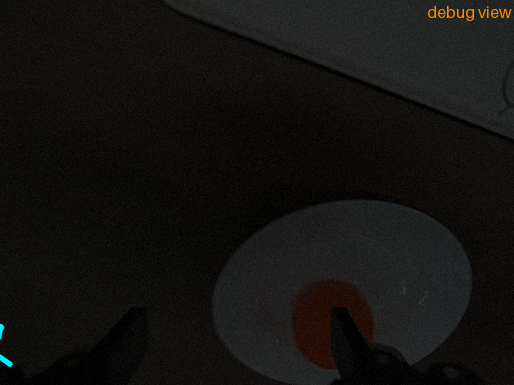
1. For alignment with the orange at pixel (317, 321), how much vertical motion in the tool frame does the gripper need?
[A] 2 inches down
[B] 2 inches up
A
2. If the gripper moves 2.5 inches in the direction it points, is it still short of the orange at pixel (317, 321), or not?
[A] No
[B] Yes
B
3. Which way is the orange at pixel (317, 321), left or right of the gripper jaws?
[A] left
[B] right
B
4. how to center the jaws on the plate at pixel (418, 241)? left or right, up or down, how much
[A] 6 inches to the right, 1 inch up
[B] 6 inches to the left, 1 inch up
A
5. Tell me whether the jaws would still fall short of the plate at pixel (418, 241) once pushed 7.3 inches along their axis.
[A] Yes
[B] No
B
